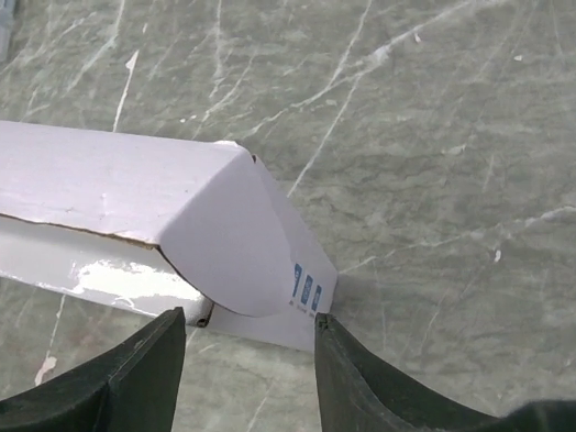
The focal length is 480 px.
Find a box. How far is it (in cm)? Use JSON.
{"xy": [144, 224], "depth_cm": 12.1}
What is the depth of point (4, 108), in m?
0.491
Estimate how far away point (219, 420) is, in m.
0.354
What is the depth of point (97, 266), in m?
0.166
